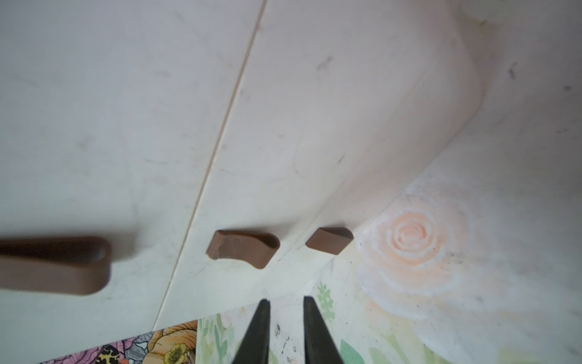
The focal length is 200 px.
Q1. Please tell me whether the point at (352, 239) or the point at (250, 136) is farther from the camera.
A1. The point at (352, 239).

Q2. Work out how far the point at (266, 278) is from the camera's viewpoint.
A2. Around 18.3 cm.

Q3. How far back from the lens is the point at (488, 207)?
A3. Around 12.4 cm.

